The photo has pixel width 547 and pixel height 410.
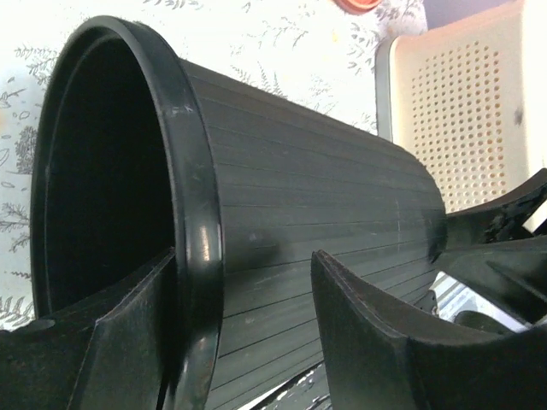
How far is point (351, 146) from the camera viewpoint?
0.214 meters

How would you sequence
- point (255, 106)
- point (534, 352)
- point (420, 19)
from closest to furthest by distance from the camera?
point (534, 352), point (255, 106), point (420, 19)

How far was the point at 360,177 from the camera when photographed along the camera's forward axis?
0.206 meters

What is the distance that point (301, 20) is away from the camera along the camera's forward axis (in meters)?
0.471

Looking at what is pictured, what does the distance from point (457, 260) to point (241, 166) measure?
0.696ft

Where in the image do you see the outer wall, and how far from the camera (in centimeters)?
(298, 172), 16.3 centimeters

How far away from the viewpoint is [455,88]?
1.596 feet

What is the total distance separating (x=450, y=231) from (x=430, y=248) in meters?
0.060

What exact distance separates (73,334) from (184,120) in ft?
0.254

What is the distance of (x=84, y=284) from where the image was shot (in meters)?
0.220

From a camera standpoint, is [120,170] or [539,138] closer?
[120,170]

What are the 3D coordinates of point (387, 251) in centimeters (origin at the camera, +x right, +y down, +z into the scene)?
(6.6, 2.7, 21.9)

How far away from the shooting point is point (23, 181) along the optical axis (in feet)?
0.907

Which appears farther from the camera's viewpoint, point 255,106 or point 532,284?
point 532,284

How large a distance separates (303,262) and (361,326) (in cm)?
7.7

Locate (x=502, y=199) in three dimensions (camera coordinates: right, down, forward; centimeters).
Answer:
(19.7, -0.5, 32.8)

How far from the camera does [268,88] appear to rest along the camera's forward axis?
435 millimetres

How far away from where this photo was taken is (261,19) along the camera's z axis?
16.97 inches
